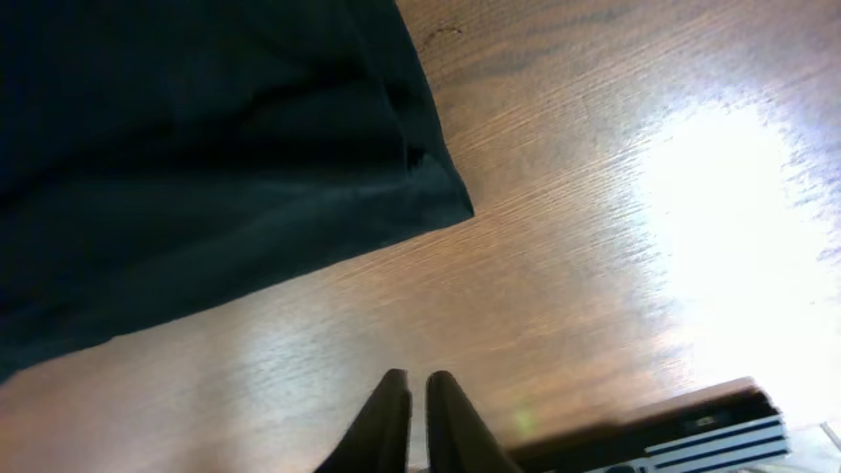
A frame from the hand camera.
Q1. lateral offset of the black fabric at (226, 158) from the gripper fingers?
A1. left 117 mm

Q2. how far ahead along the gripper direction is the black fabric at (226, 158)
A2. 181 mm

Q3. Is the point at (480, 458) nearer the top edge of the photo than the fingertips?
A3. no

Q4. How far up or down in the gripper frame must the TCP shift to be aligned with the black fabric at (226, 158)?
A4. up 7 mm

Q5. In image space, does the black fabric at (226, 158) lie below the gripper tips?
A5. no

